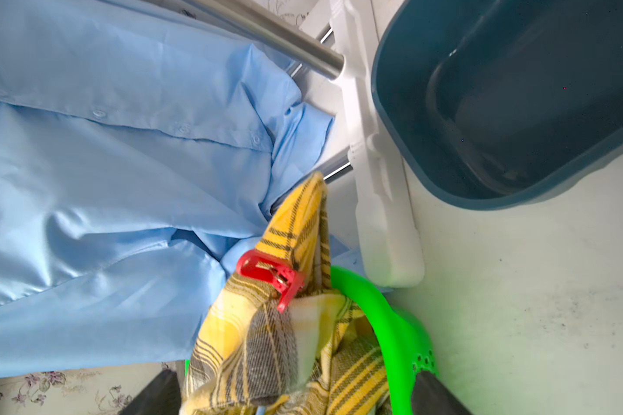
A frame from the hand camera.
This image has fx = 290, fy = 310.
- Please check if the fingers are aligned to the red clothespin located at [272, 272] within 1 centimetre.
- no
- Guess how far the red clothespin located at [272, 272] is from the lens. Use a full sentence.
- The distance between the lens and the red clothespin located at [272, 272] is 17.6 centimetres.
